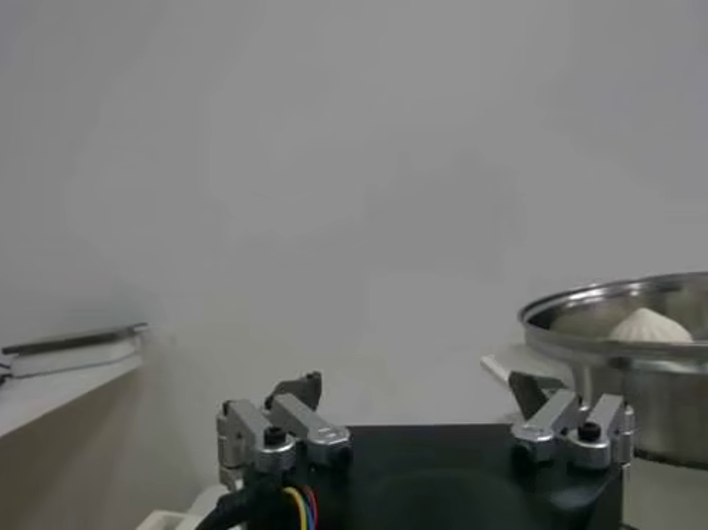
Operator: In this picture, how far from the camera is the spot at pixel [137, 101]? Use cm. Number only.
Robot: 66.6
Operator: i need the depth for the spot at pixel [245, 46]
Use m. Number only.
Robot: 0.652
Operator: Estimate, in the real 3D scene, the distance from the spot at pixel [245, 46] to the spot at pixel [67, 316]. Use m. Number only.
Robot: 0.443
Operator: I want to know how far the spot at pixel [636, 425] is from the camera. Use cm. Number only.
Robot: 27.2
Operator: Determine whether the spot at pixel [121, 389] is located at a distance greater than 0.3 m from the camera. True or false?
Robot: True.
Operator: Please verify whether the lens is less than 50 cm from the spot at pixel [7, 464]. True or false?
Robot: False.
